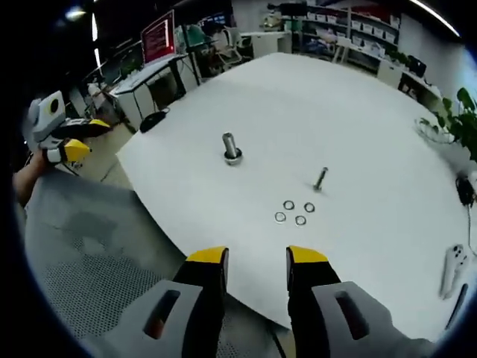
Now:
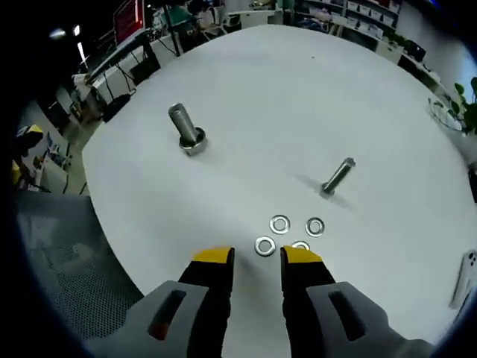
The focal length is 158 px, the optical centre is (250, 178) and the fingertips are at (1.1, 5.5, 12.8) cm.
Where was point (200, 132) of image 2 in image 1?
[238, 151]
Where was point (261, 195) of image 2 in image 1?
[276, 190]
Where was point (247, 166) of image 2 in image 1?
[268, 173]
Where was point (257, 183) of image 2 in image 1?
[274, 183]
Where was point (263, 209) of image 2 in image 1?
[276, 198]
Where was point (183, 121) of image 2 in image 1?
[230, 144]
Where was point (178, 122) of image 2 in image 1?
[227, 145]
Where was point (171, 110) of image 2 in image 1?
[224, 137]
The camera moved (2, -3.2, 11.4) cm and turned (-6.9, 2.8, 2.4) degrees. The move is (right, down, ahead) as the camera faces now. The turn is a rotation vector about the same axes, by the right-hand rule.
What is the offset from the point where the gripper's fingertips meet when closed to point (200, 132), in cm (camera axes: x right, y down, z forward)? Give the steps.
Match in image 1: (238, 151)
Lens distortion: too large to triangulate
Depth ≈ 18.3 cm
Right of the camera ≈ -6.3 cm
Down from the camera ≈ -5.8 cm
Offset = (right, down, depth) - fingertips = (-6.3, -5.8, 18.3) - (1.1, 5.5, 12.8) = (-7.4, -11.3, 5.5) cm
Between the fingers? no
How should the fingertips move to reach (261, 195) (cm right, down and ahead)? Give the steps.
Match in image 1: (276, 190)
Lens distortion: small
With the camera's turn undone = (276, 190) rotated by (6.9, -2.8, -2.4) degrees = (268, 170)
Disparity in y = 170 - 195 = -25 px
Pixels from centre = 170 - 178 = -8 px
Depth = (focal length * move down - pixels from centre * move ahead) / disparity = (158 * (-3.2) - (-8) * 11.4) / (-25) = (-505.6 - (-91.2)) / (-25) = -414.4 / (-25) = 16.6 cm
Right of the camera = (x - centre x) * depth / focal length = (261 - 250) * 16.6 / 158 = 1.2 cm
Down from the camera = (y - centre y) * depth / focal length = (195 - 178) * 16.6 / 158 = 1.8 cm
Offset = (right, down, depth) - fingertips = (1.2, 1.8, 16.6) - (1.1, 5.5, 12.8) = (0.1, -3.7, 3.8) cm
Between the fingers? no
